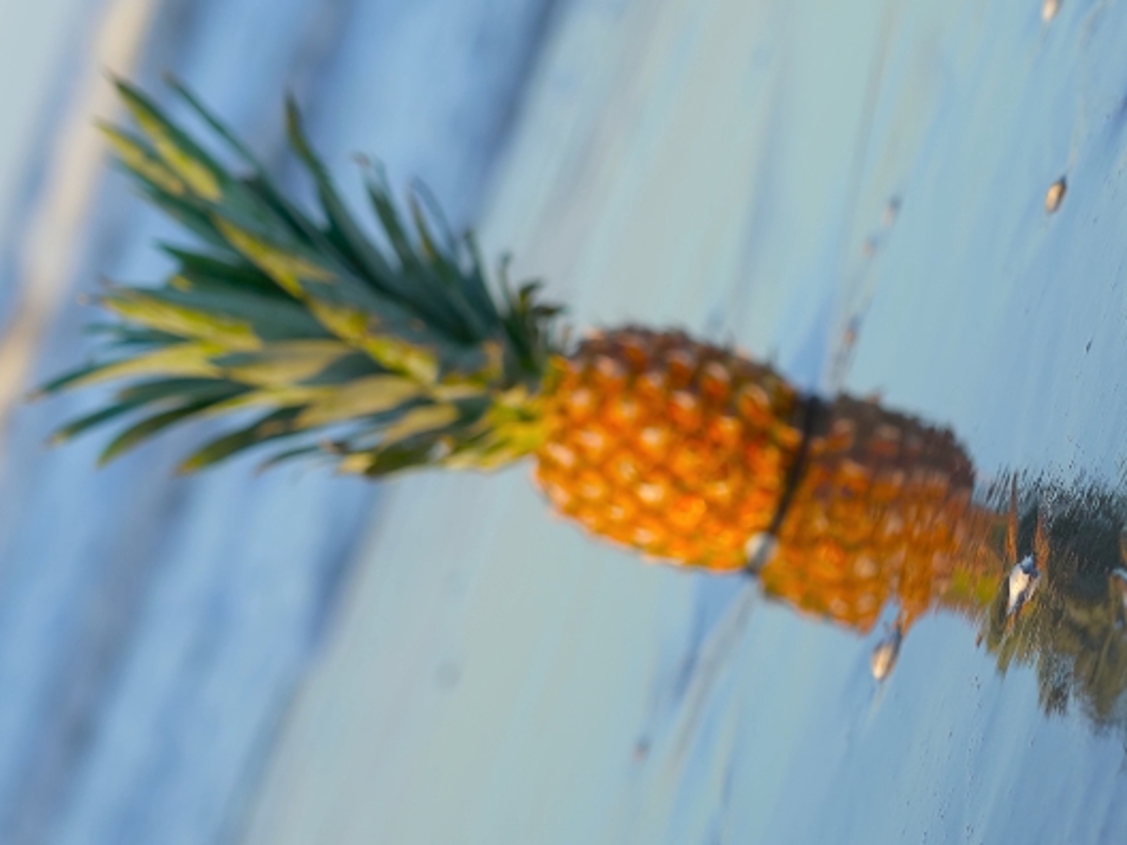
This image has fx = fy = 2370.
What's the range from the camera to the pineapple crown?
111.4 centimetres
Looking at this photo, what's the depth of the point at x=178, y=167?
112.3 centimetres
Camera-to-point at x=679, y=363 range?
110.2 centimetres
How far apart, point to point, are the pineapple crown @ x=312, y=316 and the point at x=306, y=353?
2.3 centimetres
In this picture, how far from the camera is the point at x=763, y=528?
110.7 centimetres
